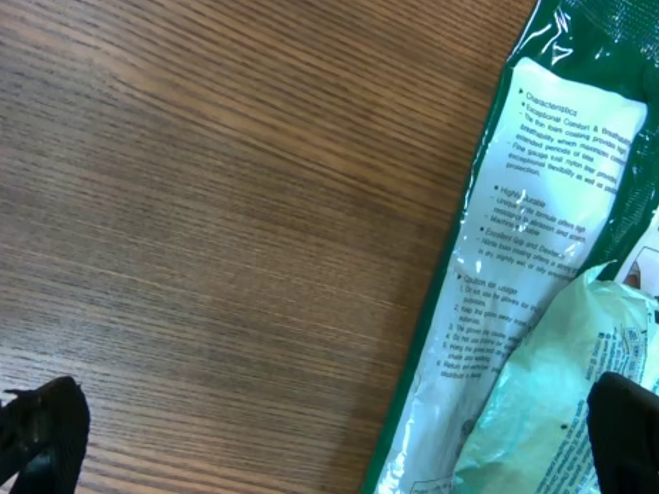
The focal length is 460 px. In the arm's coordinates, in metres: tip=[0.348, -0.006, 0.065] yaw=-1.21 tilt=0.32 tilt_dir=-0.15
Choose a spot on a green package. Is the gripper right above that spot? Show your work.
Green package: at (636, 171)
Spot straight below the gripper: (312, 292)
Error right in the image ~ 0.116 m
Error up in the image ~ 0.045 m
Image right, in the arm's axes = (cos(yaw), sin(yaw)) = (cos(-1.21), sin(-1.21)) = (0.353, -0.936)
Image up, in the arm's axes = (-sin(yaw), cos(yaw)) = (0.936, 0.353)
Move = error right * image right + error up * image up = 0.116 * (0.353, -0.936) + 0.045 * (0.936, 0.353) = (0.083, -0.093) m
Goal = tip + move = (0.348, -0.006) + (0.083, -0.093) = (0.431, -0.099) m
Distance to move = sqrt(0.083**2 + (-0.093)**2) = 0.125 m
Lined up (within 0.02 m)? 0.125 >= 0.02, so no
